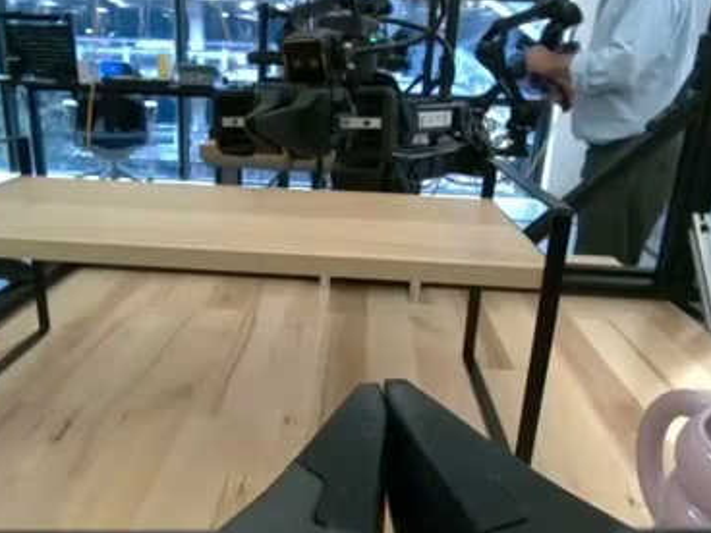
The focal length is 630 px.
Tell me whether the handle is above or below the gripper axis in the wrist view, and how far.
[A] up by 0.12 m
[B] down by 0.12 m

[B]

Which way to the handle from the tool tip, left or right?
[A] right
[B] left

[A]

Estimate how much forward motion is left before the fingertips come level with the handle.
[A] 0.05 m
[B] 0.10 m
[C] 0.42 m
[D] 0.20 m

[D]

